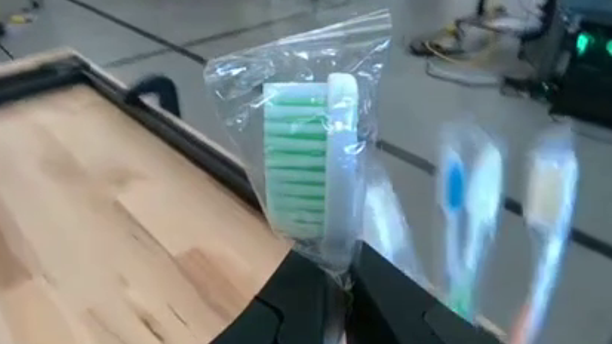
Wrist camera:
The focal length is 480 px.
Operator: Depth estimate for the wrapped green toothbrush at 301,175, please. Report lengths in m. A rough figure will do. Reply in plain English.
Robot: The estimated depth of the wrapped green toothbrush at 301,175 from the camera is 0.09 meters.
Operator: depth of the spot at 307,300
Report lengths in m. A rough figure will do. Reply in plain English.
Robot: The camera sees the spot at 307,300 at a depth of 0.07 meters.
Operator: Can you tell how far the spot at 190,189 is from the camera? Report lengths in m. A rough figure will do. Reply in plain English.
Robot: The spot at 190,189 sits 0.50 meters from the camera.
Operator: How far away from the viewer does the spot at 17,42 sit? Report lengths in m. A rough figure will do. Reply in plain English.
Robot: The distance from the camera to the spot at 17,42 comes out to 3.30 meters.
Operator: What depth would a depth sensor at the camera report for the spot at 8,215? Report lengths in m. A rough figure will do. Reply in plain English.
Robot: In this image, the depth of the spot at 8,215 is roughly 0.45 meters.
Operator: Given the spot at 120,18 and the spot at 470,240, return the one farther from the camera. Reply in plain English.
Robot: Between the spot at 120,18 and the spot at 470,240, the one lying at greater depth is the spot at 120,18.
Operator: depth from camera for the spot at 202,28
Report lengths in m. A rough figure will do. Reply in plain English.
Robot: From the lens, the spot at 202,28 is about 3.64 meters away.
